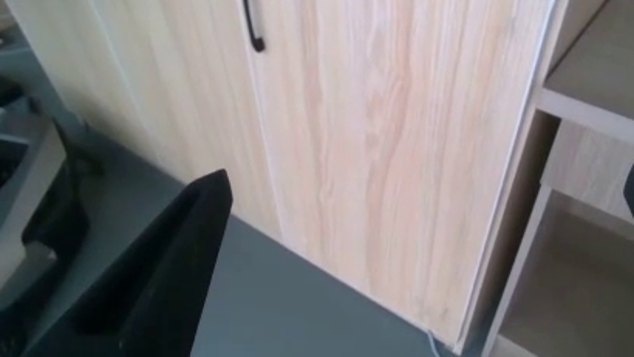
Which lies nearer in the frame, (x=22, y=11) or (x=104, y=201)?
(x=22, y=11)

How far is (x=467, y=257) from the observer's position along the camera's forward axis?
2.510ft

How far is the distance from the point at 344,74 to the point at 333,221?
331 mm

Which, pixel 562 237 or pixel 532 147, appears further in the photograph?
pixel 562 237

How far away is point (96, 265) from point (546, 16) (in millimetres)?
1098

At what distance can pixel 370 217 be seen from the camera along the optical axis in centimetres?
85.7

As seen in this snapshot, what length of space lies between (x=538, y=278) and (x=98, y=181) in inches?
43.95

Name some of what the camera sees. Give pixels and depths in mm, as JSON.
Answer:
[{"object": "cabinet", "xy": [396, 104], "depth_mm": 667}]

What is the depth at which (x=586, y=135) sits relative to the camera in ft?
1.73

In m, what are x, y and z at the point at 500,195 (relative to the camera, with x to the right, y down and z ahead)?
(0.243, 0.023, 0.649)

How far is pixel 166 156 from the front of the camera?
4.052ft

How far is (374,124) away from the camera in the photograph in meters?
0.71

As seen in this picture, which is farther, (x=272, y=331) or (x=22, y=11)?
(x=22, y=11)

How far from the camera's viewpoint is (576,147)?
54.5 cm

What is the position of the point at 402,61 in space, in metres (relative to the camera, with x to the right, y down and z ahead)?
(0.106, -0.142, 0.619)

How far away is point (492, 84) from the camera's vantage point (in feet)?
1.83

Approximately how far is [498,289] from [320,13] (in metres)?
0.58

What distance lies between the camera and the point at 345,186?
84.9 cm
